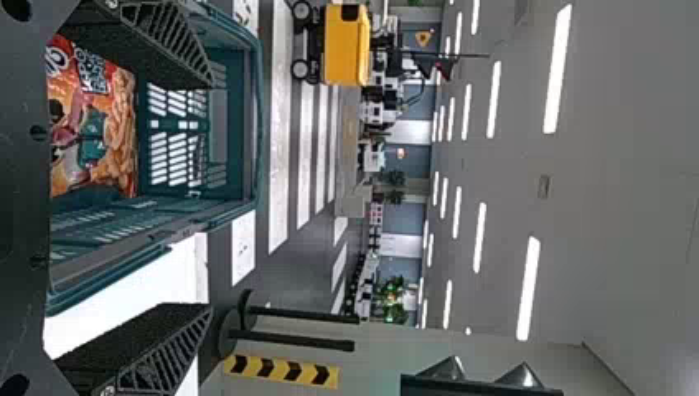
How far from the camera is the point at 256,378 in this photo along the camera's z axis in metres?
2.417

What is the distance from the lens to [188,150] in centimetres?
44.5

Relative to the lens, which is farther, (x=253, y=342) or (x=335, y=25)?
(x=335, y=25)

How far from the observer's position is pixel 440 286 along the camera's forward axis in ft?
31.809

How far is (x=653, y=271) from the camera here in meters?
2.180

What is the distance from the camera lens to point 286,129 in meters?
3.451

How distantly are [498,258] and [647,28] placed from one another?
3.422 meters

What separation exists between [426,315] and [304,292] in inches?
310.27

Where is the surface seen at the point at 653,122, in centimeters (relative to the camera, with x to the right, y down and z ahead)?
(195.4, -47.3, 227.7)

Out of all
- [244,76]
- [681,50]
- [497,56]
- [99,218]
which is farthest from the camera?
[497,56]

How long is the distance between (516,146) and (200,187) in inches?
197.78

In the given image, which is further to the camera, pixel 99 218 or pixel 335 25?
pixel 335 25

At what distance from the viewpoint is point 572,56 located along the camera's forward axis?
3.398 meters

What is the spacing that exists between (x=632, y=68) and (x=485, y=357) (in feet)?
7.667

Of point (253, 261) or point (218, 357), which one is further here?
point (253, 261)

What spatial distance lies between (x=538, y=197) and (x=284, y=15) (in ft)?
10.586

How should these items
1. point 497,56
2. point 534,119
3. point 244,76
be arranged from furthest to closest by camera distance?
point 497,56 > point 534,119 > point 244,76

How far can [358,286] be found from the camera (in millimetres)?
9750

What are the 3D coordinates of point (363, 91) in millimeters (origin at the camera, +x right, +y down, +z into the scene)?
(342, -2599, 8861)

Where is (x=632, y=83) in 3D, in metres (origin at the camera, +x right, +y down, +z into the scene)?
(2.004, -0.803, 2.511)

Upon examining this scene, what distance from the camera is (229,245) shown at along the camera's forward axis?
2.420 metres

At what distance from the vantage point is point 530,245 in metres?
4.006

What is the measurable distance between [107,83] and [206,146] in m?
0.128
